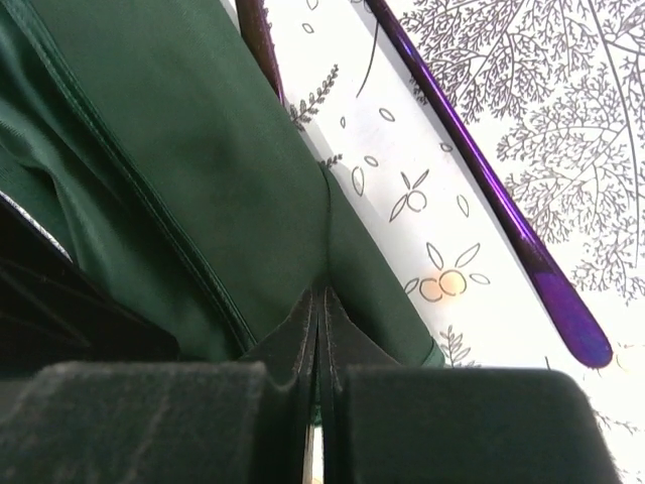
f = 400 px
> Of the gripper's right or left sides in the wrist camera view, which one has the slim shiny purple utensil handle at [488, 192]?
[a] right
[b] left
[a]
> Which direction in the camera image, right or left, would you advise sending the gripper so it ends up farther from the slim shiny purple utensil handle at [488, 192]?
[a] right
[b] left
[b]
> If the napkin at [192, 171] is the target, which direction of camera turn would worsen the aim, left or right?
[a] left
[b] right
[b]
